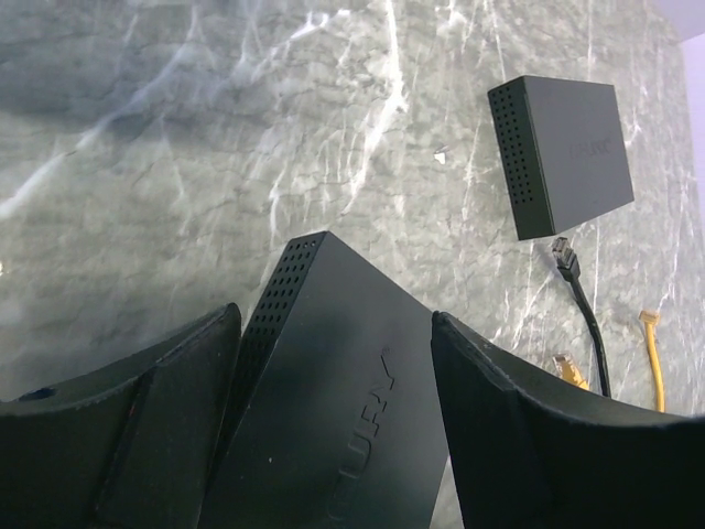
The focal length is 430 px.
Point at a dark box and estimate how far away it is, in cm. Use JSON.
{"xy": [556, 126], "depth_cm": 28.0}
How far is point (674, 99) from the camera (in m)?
0.59
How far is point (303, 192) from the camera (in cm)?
17.8
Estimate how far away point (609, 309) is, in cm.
37.4
